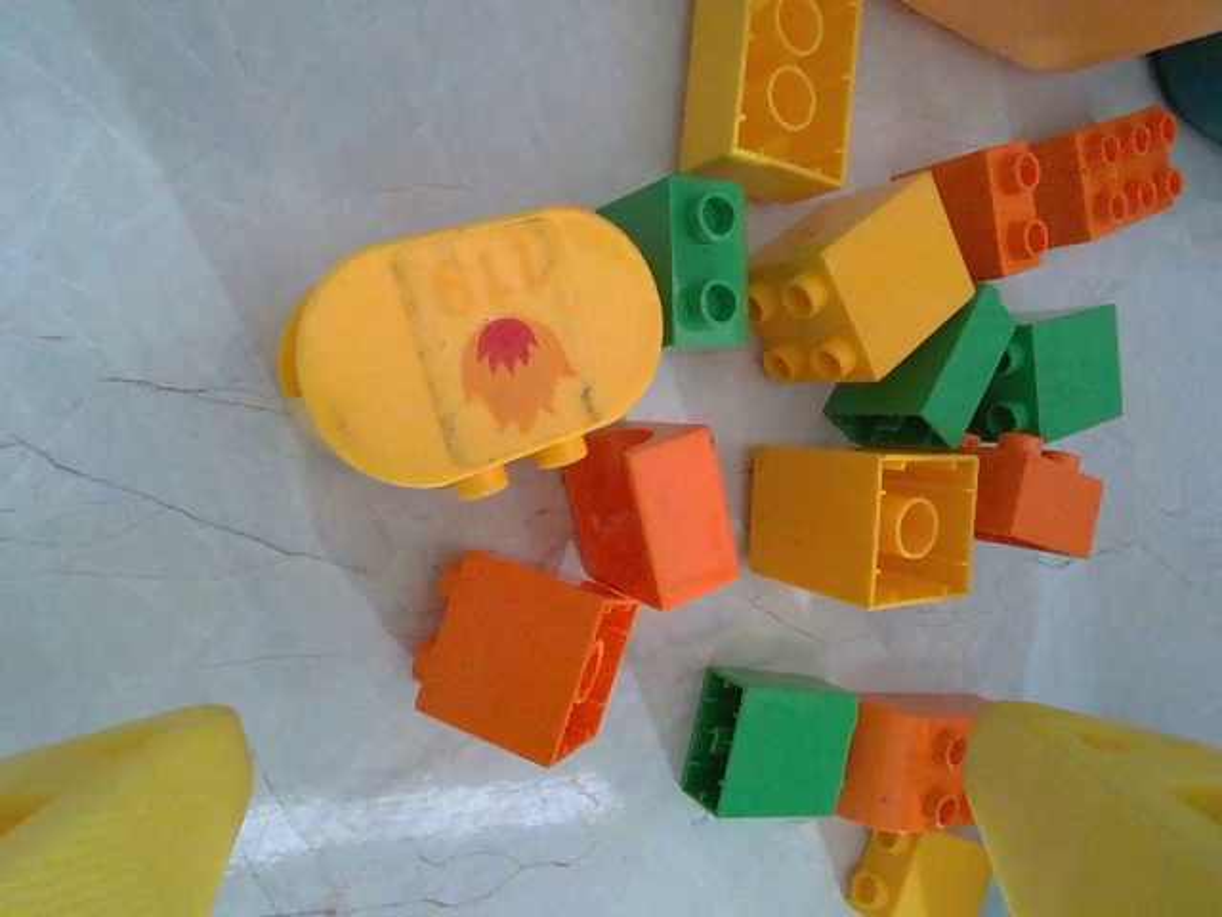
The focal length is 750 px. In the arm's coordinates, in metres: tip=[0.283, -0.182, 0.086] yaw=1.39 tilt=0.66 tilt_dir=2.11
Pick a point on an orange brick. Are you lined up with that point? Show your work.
Orange brick: pixel (526, 656)
Spot straight below the gripper: (462, 645)
Gap right in the image ~ 0.008 m
Gap up in the image ~ -0.001 m
Image right, in the arm's axes = (cos(yaw), sin(yaw)) = (cos(1.39), sin(1.39)) = (0.180, 0.984)
Image up, in the arm's axes = (-sin(yaw), cos(yaw)) = (-0.984, 0.180)
Move = gap right * image right + gap up * image up = 0.008 * (0.180, 0.984) + (-0.001) * (-0.984, 0.180) = (0.002, 0.008) m
New position = tip + move = (0.283, -0.182) + (0.002, 0.008) = (0.285, -0.174) m
Distance to move = sqrt(0.002**2 + 0.008**2) = 0.008 m
Lined up (within 0.02 m)? 0.008 < 0.02, so yes
